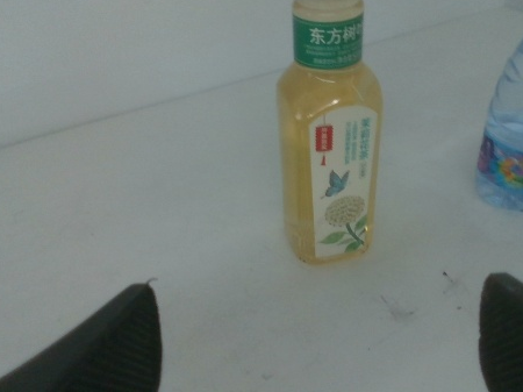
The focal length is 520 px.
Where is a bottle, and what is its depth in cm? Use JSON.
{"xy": [329, 94], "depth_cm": 29.5}
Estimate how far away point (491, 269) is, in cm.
38.0
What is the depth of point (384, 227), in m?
0.420
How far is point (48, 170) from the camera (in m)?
0.502
